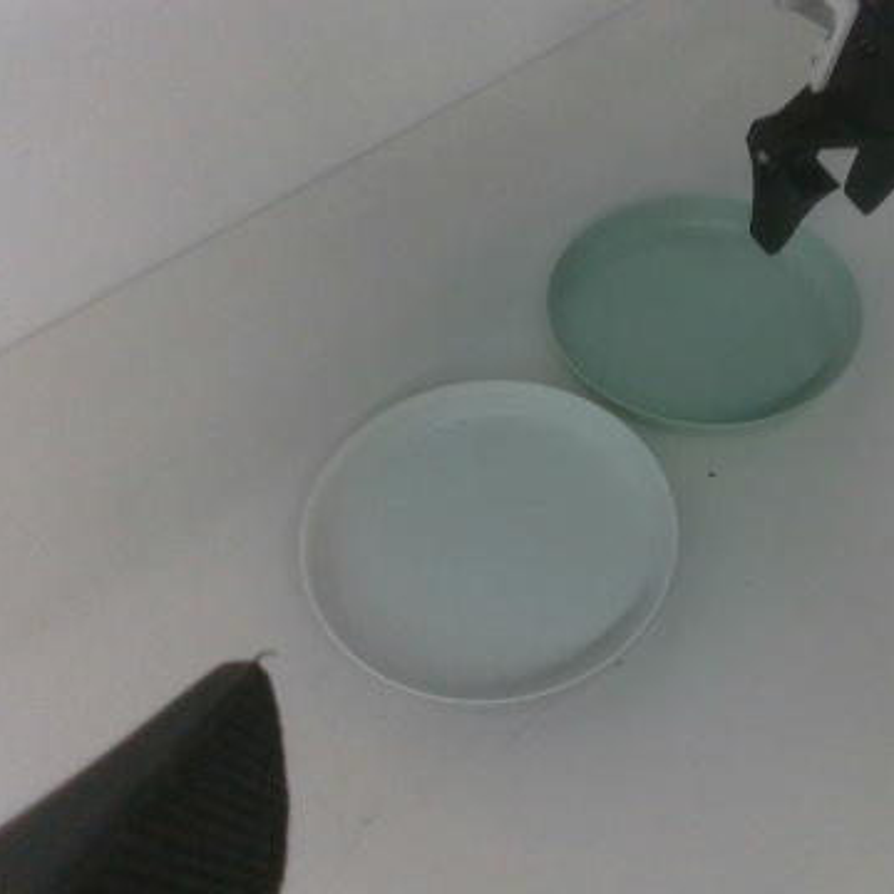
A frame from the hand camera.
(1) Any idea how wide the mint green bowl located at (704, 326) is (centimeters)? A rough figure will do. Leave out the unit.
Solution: 18
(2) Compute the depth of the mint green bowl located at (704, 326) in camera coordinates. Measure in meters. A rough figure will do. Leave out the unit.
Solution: 0.66
